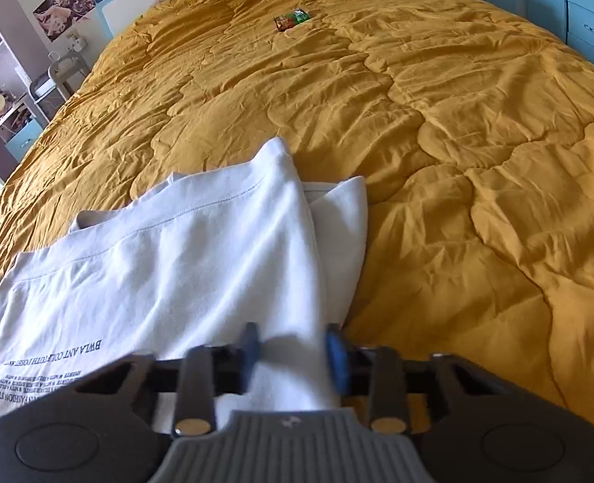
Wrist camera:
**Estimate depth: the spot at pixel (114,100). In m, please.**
0.849

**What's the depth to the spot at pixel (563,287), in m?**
0.144

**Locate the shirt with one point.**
(189,255)

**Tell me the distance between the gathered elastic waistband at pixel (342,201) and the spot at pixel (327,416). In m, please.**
no gathered elastic waistband visible

